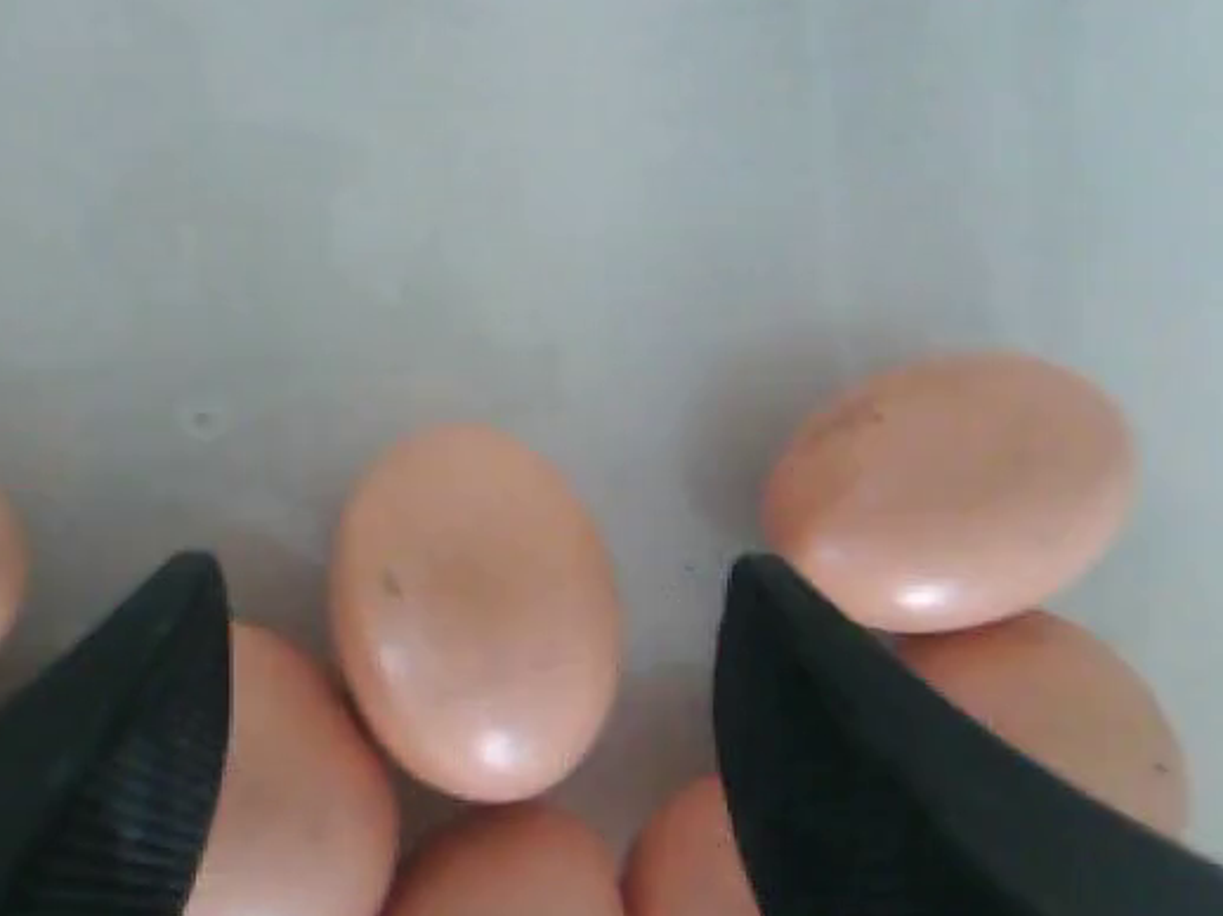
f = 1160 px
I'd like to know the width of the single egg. approximately 0.042 m
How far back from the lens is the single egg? approximately 0.161 m
